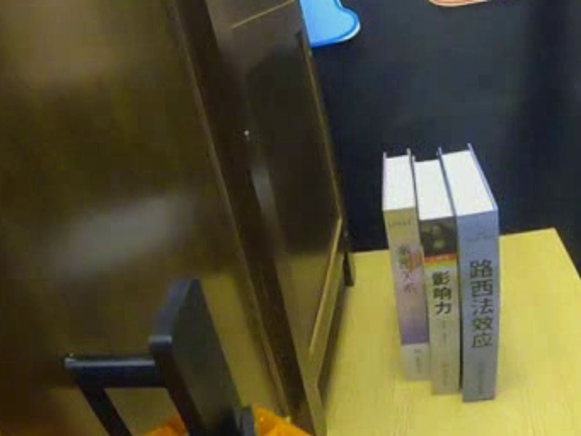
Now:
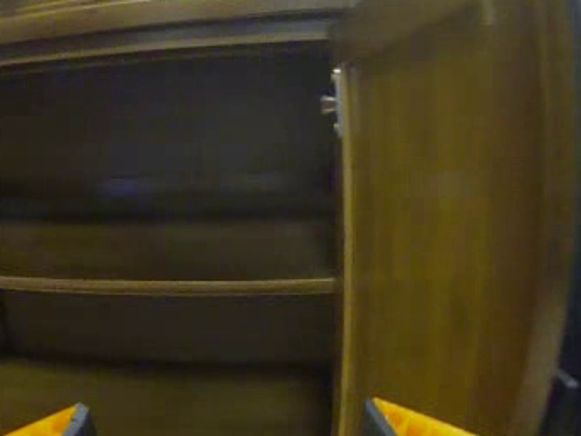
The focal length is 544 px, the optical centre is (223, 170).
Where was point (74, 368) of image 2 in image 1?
hidden
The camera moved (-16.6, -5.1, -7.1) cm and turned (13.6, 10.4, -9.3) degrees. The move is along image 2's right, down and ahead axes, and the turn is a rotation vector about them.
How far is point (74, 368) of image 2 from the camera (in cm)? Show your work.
In image 1: hidden, so can't triangulate
Depth by eye ~ 80.6 cm
